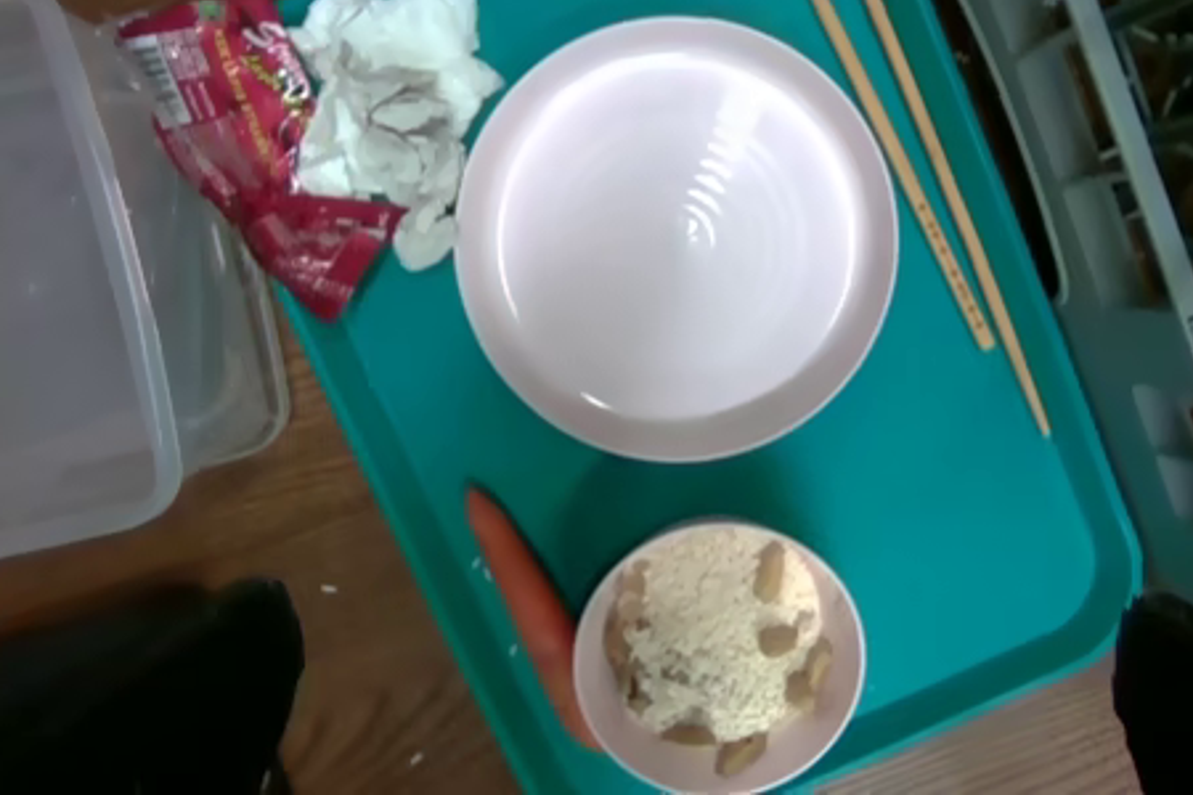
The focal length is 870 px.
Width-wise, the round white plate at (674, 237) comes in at 18.5 cm.
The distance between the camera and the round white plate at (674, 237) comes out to 37.8 cm.
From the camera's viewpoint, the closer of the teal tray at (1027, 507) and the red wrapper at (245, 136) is the red wrapper.
